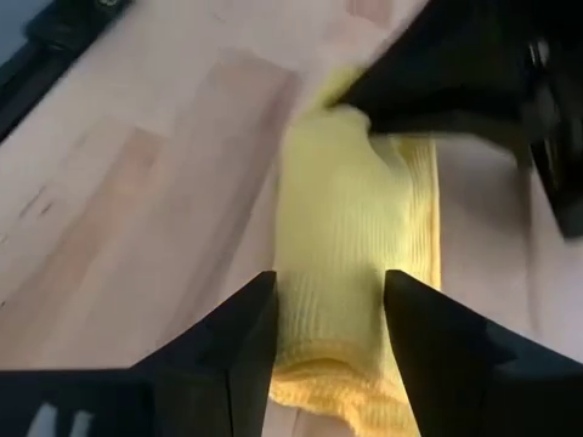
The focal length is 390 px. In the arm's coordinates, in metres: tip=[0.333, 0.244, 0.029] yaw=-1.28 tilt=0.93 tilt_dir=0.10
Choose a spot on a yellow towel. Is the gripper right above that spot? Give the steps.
Yellow towel: pixel (357, 226)
Spot straight below the gripper: (332, 287)
Offset right in the picture ≈ 0.010 m
Offset up in the picture ≈ 0.022 m
Picture right, in the arm's axes = (cos(yaw), sin(yaw)) = (cos(-1.28), sin(-1.28)) = (0.287, -0.958)
Picture up, in the arm's axes = (-sin(yaw), cos(yaw)) = (0.958, 0.287)
Move = offset right × picture right + offset up × picture up = 0.010 × (0.287, -0.958) + 0.022 × (0.958, 0.287) = (0.024, -0.003) m
Goal = tip + move = (0.333, 0.244) + (0.024, -0.003) = (0.357, 0.241) m
Length of the move = √(0.024² + (-0.003)²) = 0.024 m
Lined up (within 0.02 m)? 0.024 ≥ 0.02, so no
